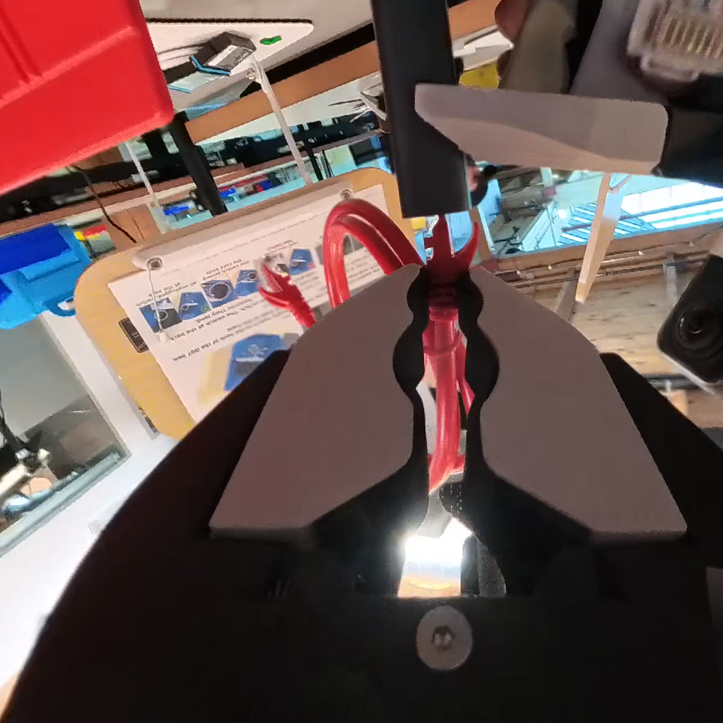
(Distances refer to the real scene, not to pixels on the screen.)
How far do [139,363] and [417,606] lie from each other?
0.528 metres

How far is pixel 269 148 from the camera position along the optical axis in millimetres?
2458

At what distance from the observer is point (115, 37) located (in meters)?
0.151

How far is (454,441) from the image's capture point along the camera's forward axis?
0.502 ft

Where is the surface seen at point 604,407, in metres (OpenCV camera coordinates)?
(0.041, 0.008, 0.078)

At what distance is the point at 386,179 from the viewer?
0.531 m

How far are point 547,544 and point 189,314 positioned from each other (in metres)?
0.503

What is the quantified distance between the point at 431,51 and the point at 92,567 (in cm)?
11.0

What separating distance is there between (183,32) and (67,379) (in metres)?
4.046

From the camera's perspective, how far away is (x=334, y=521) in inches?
2.75

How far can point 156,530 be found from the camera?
0.073 meters

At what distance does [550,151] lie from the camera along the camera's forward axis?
100mm

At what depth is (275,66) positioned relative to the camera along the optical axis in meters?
0.606

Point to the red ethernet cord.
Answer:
[443, 322]

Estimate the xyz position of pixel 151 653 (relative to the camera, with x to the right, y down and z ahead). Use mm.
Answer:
(-21, 30, 61)

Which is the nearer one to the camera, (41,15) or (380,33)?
(380,33)

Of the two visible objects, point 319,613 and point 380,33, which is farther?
point 380,33
